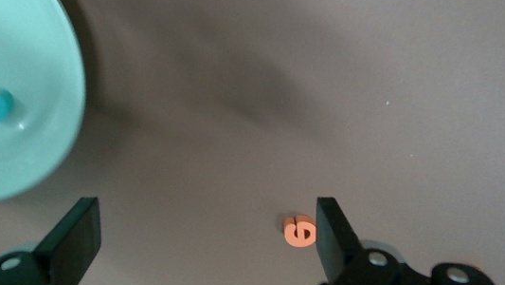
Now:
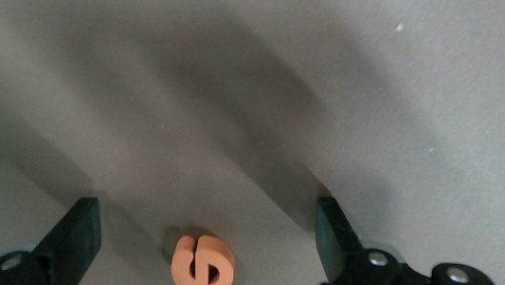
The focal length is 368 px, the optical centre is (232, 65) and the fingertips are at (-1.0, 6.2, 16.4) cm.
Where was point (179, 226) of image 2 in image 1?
[284, 212]
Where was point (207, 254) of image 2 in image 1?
[302, 224]
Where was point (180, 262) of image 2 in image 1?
[289, 230]
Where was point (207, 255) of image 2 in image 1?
[302, 224]
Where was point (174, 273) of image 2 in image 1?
[286, 236]
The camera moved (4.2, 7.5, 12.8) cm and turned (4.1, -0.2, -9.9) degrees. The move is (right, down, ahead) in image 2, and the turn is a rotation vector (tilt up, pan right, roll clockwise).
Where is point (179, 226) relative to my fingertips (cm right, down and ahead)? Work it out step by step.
Match in image 1: (284, 212)
Lens distortion: small
Corrected for the turn = (284, 212) rotated by (-4.1, 0.2, 9.9) degrees = (258, 251)
Parallax in x = 258 - 179 = 79 px
Pixels from centre = 258 - 232 = 26 px
Depth = (focal length * move right - pixels from centre * move ahead) / parallax = (368 * 4.2 - 26 * 12.8) / 79 = (1545.6 - 332.8) / 79 = 1212.8 / 79 = 15.4 cm
Right of the camera = (x - centre x) * depth / focal length = (179 - 232) * 15.4 / 368 = -2.2 cm
Down from the camera = (y - centre y) * depth / focal length = (226 - 65) * 15.4 / 368 = 6.7 cm
From the fingertips = (right, down, depth) - fingertips = (-2.2, 6.7, 15.4) - (-1.0, 6.2, 16.4) = (-1.2, 0.5, -1.0) cm
Would the fingertips close on that exact spot? yes
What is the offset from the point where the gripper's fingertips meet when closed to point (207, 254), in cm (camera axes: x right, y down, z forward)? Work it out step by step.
Match in image 1: (302, 224)
Lens distortion: small
Corrected for the turn = (302, 224) rotated by (-4.1, 0.2, 9.9) degrees = (274, 267)
Parallax in x = 274 - 207 = 67 px
Pixels from centre = 274 - 232 = 42 px
Depth = (focal length * move right - pixels from centre * move ahead) / parallax = (368 * 4.2 - 42 * 12.8) / 67 = (1545.6 - 537.6) / 67 = 1008 / 67 = 15.0 cm
Right of the camera = (x - centre x) * depth / focal length = (207 - 232) * 15.0 / 368 = -1.0 cm
Down from the camera = (y - centre y) * depth / focal length = (254 - 65) * 15.0 / 368 = 7.7 cm
From the fingertips = (right, down, depth) - fingertips = (-1.0, 7.7, 15.0) - (-1.0, 6.2, 16.4) = (0.0, 1.5, -1.4) cm
Would the fingertips close on that exact spot? maybe
